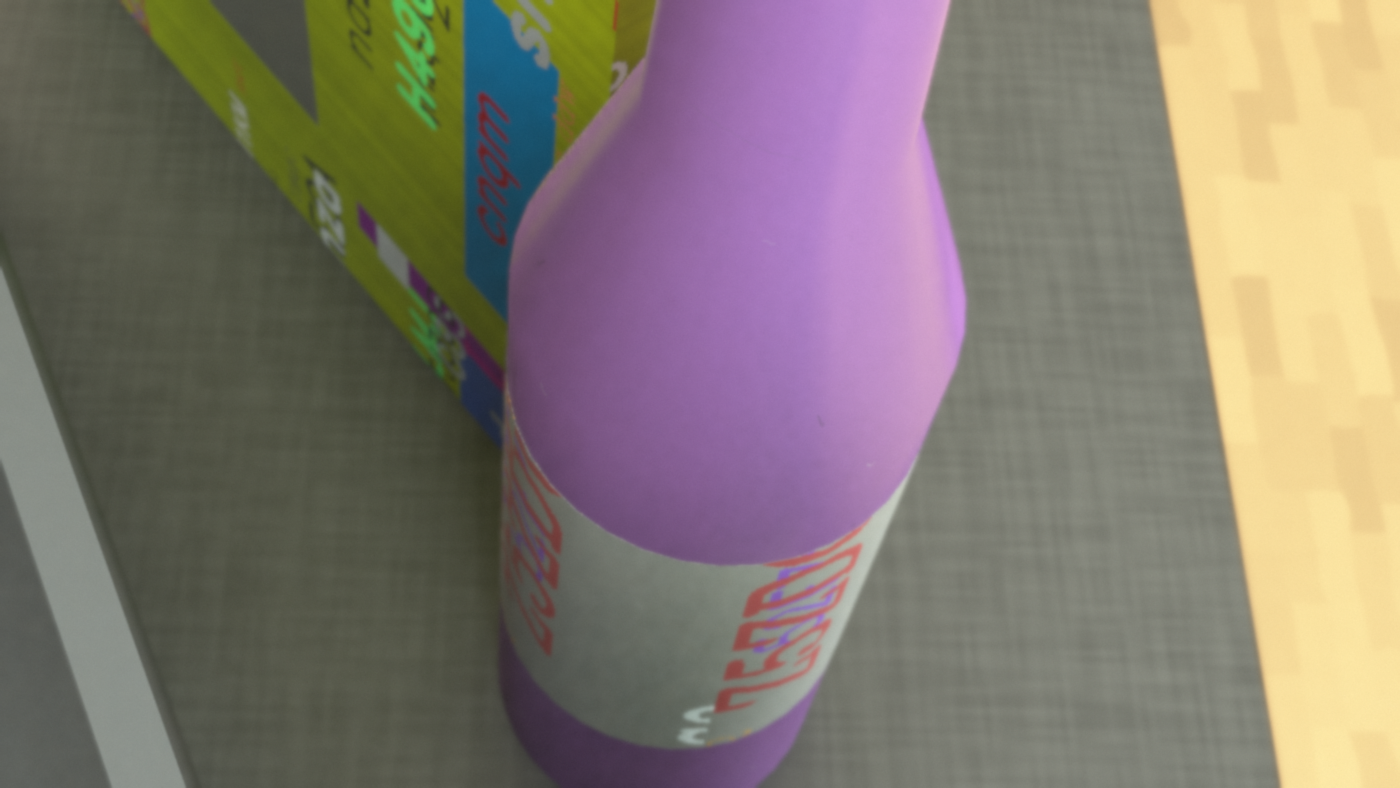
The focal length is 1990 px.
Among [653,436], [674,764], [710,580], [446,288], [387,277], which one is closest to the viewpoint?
[653,436]

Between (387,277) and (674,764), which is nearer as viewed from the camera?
(674,764)

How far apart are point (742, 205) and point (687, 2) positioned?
0.026 meters

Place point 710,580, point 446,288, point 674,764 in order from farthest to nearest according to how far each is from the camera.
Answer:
point 446,288 > point 674,764 > point 710,580

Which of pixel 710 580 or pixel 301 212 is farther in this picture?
pixel 301 212

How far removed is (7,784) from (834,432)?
0.624 ft

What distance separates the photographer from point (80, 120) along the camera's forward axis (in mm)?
427

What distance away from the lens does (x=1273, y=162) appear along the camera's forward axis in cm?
133.1

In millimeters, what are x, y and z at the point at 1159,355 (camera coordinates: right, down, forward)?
(98, -8, 425)

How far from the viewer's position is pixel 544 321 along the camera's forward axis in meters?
0.246

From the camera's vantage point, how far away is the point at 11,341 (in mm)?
209

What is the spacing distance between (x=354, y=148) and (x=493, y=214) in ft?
0.168

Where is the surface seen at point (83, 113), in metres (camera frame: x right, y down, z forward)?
(-0.133, -0.060, 0.427)

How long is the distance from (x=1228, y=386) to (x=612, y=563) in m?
1.028

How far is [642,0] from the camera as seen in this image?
256 millimetres

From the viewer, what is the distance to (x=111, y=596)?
197 mm

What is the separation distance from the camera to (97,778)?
0.356 meters

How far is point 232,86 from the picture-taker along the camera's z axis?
0.409 metres

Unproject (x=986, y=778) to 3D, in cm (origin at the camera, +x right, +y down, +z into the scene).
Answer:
(5.4, 7.3, 37.5)

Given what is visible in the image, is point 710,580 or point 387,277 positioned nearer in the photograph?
point 710,580

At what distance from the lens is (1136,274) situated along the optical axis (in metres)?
0.435

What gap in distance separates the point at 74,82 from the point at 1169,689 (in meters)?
0.263

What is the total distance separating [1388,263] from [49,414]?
1214 millimetres
